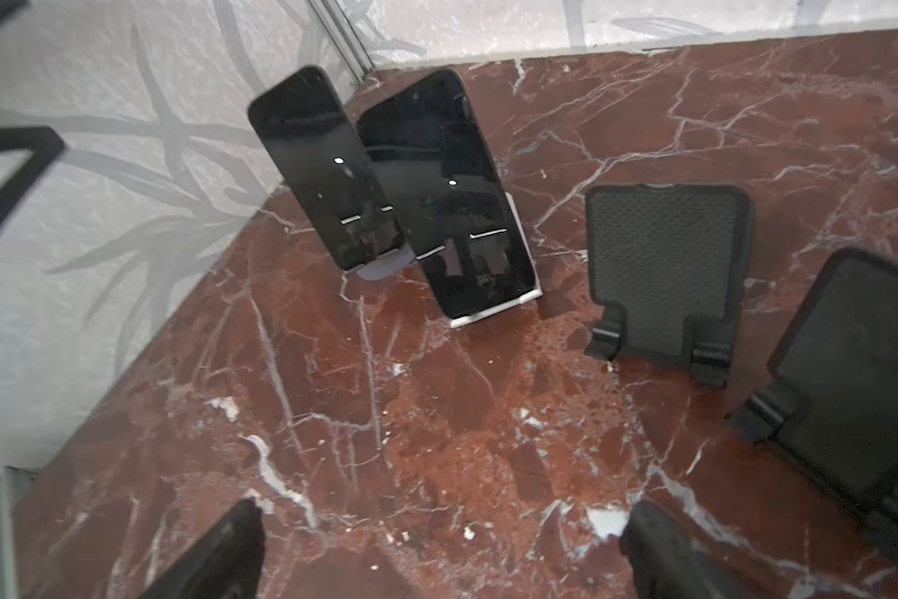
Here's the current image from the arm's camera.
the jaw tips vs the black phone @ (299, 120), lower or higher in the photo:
lower
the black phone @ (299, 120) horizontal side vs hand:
left
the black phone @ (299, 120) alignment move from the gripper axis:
left 10cm and up 4cm
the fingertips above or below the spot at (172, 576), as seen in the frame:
above
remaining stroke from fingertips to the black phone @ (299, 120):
28cm
